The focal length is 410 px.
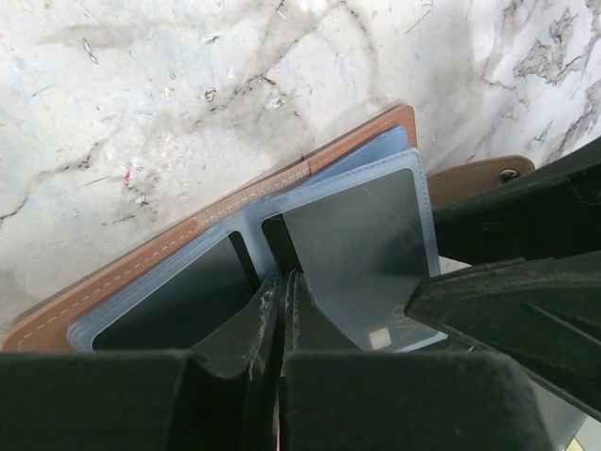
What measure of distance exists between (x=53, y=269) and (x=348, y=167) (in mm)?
102

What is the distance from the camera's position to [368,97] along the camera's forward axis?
157mm

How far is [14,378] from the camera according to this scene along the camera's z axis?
0.108 ft

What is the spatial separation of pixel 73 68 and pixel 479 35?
0.175 meters

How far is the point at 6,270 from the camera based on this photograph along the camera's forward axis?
9.9 centimetres

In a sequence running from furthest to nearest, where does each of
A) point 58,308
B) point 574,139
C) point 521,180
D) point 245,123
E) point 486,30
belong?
point 574,139
point 486,30
point 521,180
point 245,123
point 58,308

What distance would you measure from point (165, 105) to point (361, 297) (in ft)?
0.322

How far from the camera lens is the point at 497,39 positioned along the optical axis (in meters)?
0.201

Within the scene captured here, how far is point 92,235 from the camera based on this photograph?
0.109m

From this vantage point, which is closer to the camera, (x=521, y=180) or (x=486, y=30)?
(x=521, y=180)

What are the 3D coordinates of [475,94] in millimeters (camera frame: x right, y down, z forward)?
(88, -66, 203)

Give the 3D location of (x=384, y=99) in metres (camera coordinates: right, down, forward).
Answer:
(0.034, -0.051, 0.163)

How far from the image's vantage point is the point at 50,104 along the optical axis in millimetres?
95

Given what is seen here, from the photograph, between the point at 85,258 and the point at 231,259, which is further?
the point at 231,259

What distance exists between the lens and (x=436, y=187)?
198 millimetres

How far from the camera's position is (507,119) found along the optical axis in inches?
9.08

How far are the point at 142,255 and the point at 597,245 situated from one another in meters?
0.166

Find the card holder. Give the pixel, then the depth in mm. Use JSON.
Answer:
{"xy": [186, 240], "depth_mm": 124}
